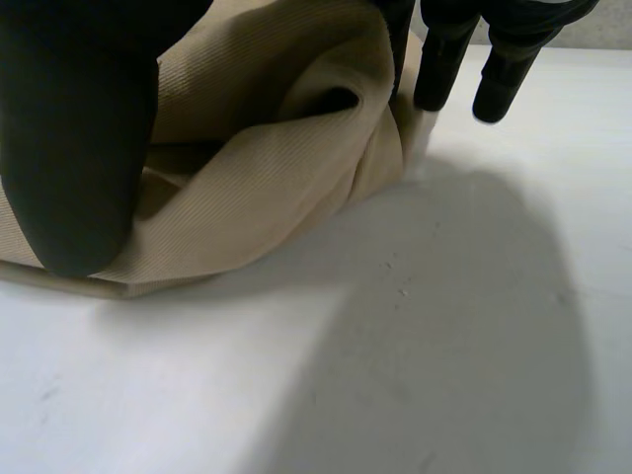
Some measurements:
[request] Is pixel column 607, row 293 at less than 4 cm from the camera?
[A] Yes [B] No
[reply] [B]
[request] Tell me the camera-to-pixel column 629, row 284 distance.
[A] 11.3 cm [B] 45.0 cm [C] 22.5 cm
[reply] [A]
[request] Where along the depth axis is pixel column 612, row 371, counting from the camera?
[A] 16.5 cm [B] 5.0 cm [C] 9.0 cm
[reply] [C]
